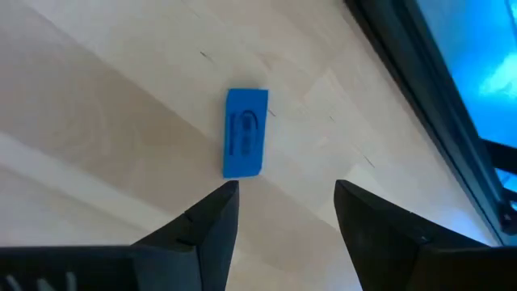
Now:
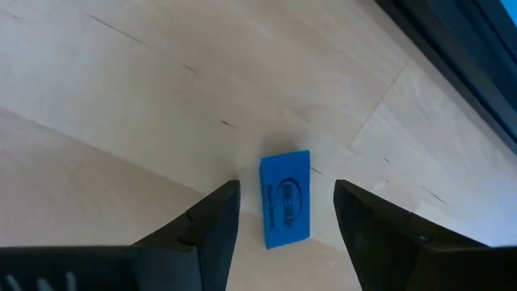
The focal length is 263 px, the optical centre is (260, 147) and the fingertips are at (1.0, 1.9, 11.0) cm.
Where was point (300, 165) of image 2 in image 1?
[259, 102]
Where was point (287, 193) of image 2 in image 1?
[247, 125]
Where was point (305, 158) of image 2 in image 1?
[264, 96]
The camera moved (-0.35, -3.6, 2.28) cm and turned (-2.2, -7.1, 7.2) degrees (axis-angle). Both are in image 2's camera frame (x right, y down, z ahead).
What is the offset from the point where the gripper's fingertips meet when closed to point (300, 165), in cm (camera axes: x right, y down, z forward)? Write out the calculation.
Match in image 1: (259, 102)
Lens distortion: small
Without the rotation = (259, 102) rotated by (2.2, 7.1, -7.2) degrees = (285, 90)
Shift in y = 90 - 165 = -75 px
Pixels from centre = 90 - 147 = -57 px
Depth = (focal length * move down - pixels from centre * move ahead) / shift = (263 * (-3.6) - (-57) * 2.28) / (-75) = (-946.8 - (-129.96)) / (-75) = -816.84 / (-75) = 10.9 cm
Right of the camera = (x - centre x) * depth / focal length = (300 - 260) * 10.9 / 263 = 1.7 cm
Down from the camera = (y - centre y) * depth / focal length = (165 - 147) * 10.9 / 263 = 0.7 cm
From the fingertips = (right, down, depth) - fingertips = (1.7, 0.7, 10.9) - (1.0, 1.9, 11.0) = (0.7, -1.2, -0.1) cm
Between the fingers? maybe
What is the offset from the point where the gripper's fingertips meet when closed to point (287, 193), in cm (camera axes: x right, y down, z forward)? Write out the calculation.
Match in image 1: (247, 125)
Lens distortion: small
Without the rotation = (247, 125) rotated by (2.2, 7.1, -7.2) degrees = (276, 115)
Shift in y = 115 - 193 = -78 px
Pixels from centre = 115 - 147 = -32 px
Depth = (focal length * move down - pixels from centre * move ahead) / shift = (263 * (-3.6) - (-32) * 2.28) / (-78) = (-946.8 - (-72.96)) / (-78) = -873.84 / (-78) = 11.2 cm
Right of the camera = (x - centre x) * depth / focal length = (287 - 260) * 11.2 / 263 = 1.1 cm
Down from the camera = (y - centre y) * depth / focal length = (193 - 147) * 11.2 / 263 = 2.0 cm
From the fingertips = (right, down, depth) - fingertips = (1.1, 2.0, 11.2) - (1.0, 1.9, 11.0) = (0.1, 0.1, 0.2) cm
Between the fingers? yes
